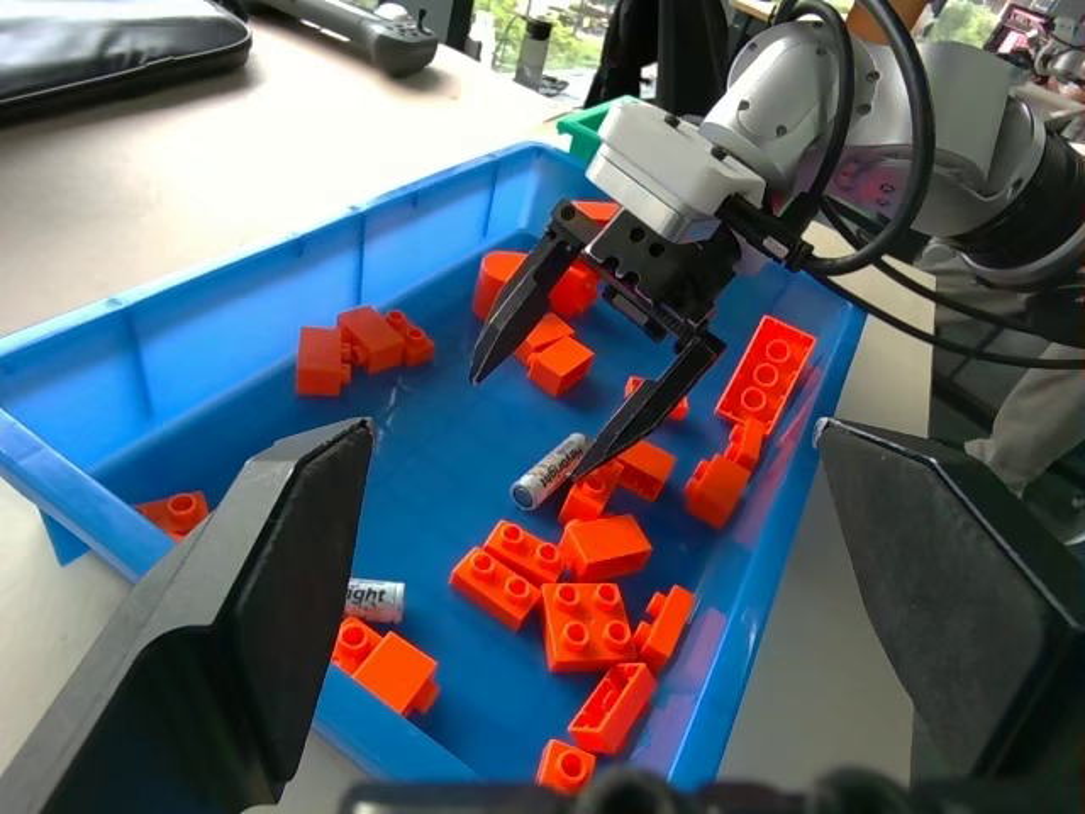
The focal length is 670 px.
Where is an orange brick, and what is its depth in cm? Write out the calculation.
Position in the image: (484, 580)
Endpoints: (459, 561), (528, 611)
Span in pixels = √((528 − 459)² + (611 − 561)²) = 85 px
Actual span ≈ 2.9 cm
Depth = focal length × actual span / span in pixels = 670 × 2.9 / 85 = 22.9 cm
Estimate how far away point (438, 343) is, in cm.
32.9
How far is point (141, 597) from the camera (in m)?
0.062
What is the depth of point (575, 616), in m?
0.227
